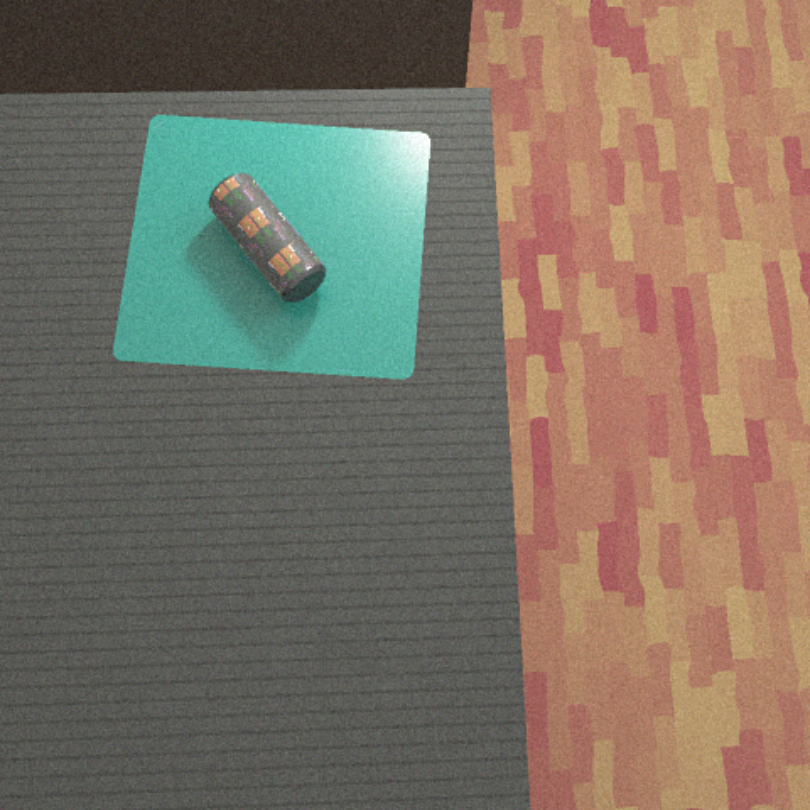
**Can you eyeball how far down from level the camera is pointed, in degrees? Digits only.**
73

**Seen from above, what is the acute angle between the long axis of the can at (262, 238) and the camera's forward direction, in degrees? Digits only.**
37

